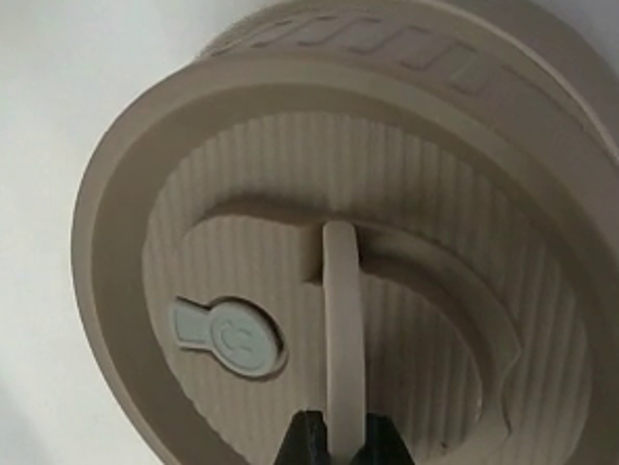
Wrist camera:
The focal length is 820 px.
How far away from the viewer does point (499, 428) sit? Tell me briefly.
Roughly 14.0 centimetres.
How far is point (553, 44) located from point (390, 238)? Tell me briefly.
That's roughly 5.2 centimetres.
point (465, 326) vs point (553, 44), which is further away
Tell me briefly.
I think point (553, 44).
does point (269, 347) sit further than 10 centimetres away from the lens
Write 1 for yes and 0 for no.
1
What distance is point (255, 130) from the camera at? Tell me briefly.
I'd say 14.0 centimetres.
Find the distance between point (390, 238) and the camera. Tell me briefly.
Approximately 13.4 centimetres.
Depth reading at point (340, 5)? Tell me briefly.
Around 14.5 centimetres.
